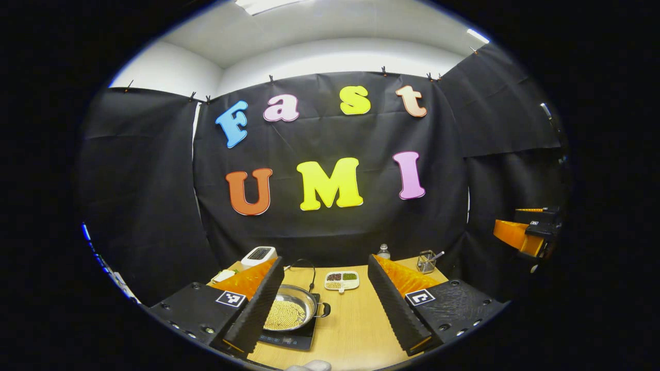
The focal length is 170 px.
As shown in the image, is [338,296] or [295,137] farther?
[295,137]

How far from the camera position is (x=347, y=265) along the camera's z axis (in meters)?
0.847

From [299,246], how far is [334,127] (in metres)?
0.755

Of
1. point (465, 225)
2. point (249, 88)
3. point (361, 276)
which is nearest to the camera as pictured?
point (361, 276)

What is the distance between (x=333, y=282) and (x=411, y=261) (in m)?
0.397

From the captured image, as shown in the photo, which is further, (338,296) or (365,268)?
(365,268)

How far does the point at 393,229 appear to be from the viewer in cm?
84.3

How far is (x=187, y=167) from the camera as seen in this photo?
2.472 ft

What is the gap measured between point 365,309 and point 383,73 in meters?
1.432

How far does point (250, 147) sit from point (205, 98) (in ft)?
2.332

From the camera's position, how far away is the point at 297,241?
0.844m

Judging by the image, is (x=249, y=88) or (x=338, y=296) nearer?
(x=338, y=296)

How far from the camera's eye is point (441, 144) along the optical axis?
0.775 metres

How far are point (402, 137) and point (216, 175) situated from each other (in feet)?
3.685

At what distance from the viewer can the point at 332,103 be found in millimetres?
822

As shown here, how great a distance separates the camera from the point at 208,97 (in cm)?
79.4

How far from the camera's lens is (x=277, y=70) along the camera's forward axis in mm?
851

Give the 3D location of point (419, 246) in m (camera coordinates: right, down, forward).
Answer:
(0.537, 0.388, 0.809)

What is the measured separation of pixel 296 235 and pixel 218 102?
1129 mm

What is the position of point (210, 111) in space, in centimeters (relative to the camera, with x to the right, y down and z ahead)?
(-82.4, -61.2, 80.4)

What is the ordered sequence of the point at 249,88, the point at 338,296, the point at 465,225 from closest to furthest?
the point at 338,296 < the point at 465,225 < the point at 249,88

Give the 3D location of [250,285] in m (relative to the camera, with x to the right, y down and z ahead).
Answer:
(-0.053, 0.075, 0.084)

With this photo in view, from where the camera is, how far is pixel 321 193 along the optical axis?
2.767ft
